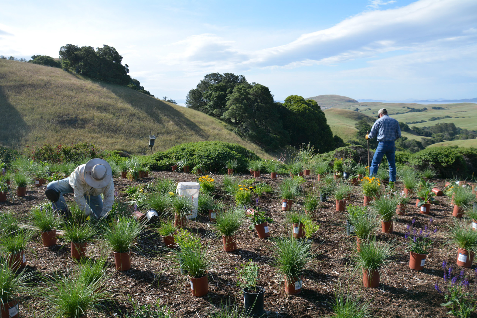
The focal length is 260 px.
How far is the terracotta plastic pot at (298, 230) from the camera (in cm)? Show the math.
Opposite edges: (297, 223), (297, 238)
Physical size ≈ 21.9 cm
Size in pixels = 238 - 223 = 15 px
Distance from the camera = focal length × physical size / size in pixels = 260 × 21.9 / 15 = 379.6 cm
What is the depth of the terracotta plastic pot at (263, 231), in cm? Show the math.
Opposite edges: (261, 223), (265, 237)
Physical size ≈ 23.1 cm
Size in pixels = √((265 - 261)² + (237 - 223)²) = 15 px
Distance from the camera = focal length × physical size / size in pixels = 260 × 23.1 / 15 = 400.4 cm
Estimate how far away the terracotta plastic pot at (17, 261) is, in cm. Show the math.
Opposite edges: (8, 263), (25, 258)
Physical size ≈ 20.9 cm
Size in pixels = √((25 - 8)² + (263 - 258)²) = 18 px
Distance from the camera = focal length × physical size / size in pixels = 260 × 20.9 / 18 = 301.9 cm
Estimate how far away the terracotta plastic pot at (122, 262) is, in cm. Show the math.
Opposite edges: (122, 252), (122, 271)
Physical size ≈ 22.0 cm
Size in pixels = 271 - 252 = 19 px
Distance from the camera = focal length × physical size / size in pixels = 260 × 22.0 / 19 = 301.1 cm
